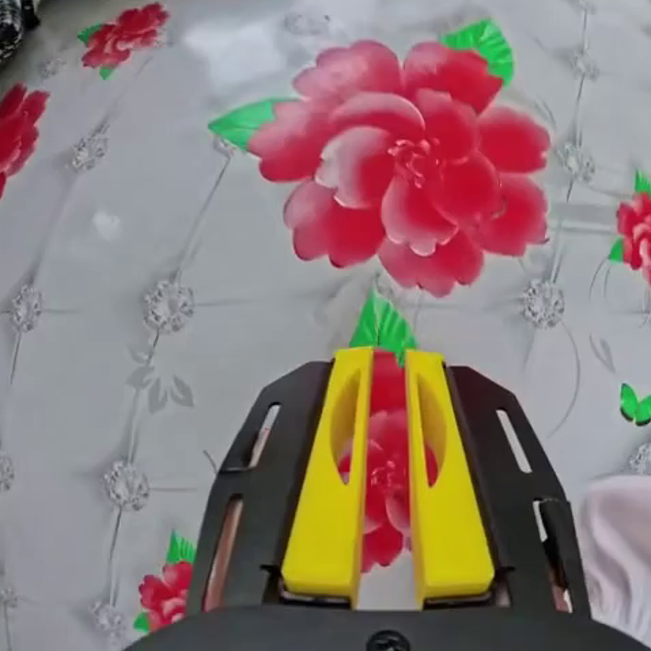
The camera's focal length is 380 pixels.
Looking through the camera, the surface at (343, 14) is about 0.24 metres away.
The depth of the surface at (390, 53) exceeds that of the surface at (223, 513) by 0.16 metres.
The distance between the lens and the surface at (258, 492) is 0.08 metres.
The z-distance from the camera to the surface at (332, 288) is 0.22 metres.
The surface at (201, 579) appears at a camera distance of 0.06 metres.
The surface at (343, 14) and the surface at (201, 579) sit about 0.34 metres from each other.
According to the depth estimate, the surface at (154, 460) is 0.21 metres from the camera.
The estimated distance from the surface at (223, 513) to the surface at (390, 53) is 0.29 metres.
